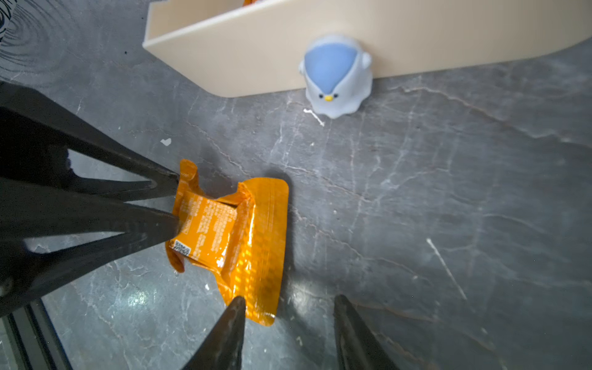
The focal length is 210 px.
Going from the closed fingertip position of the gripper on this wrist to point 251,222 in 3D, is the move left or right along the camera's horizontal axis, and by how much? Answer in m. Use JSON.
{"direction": "left", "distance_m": 0.019}

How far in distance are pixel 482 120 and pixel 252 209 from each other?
106 mm

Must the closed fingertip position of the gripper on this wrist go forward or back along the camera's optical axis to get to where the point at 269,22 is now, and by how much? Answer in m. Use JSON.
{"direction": "back", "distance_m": 0.018}

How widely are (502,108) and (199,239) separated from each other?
0.490 feet

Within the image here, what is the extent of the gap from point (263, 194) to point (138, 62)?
18.1 cm

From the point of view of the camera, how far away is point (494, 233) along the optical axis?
0.080m

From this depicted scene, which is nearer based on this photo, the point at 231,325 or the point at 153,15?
the point at 231,325

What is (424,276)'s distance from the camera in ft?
0.285

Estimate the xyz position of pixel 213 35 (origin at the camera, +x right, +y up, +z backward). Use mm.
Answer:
(-32, 58, -86)

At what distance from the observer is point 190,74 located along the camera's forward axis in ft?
0.375

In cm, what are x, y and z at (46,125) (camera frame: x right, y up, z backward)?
(-10.8, 2.4, -9.2)

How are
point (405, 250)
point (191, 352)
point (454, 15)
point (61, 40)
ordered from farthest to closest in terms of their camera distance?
point (61, 40) → point (191, 352) → point (405, 250) → point (454, 15)

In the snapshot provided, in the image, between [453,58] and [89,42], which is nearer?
[453,58]

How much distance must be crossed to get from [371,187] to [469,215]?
3.8 cm

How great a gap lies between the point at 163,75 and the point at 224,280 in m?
0.161

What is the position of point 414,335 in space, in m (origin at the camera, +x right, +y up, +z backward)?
(0.052, -0.058, -0.086)

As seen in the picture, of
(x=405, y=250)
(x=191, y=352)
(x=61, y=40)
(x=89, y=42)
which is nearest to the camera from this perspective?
(x=405, y=250)

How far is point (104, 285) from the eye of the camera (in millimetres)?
165

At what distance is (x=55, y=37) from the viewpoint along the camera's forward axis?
26.1cm

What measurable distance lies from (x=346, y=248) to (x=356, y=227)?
11 millimetres

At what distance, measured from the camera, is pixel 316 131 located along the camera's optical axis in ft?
0.372

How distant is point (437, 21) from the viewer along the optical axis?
0.071m

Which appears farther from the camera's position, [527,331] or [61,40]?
[61,40]

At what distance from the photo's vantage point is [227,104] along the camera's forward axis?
0.459ft

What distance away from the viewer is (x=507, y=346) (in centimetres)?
7.5

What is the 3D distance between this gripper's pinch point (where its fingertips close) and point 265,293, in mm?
14

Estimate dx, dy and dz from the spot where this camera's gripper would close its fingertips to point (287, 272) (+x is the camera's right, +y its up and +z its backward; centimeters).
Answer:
(-0.2, 0.7, -1.4)
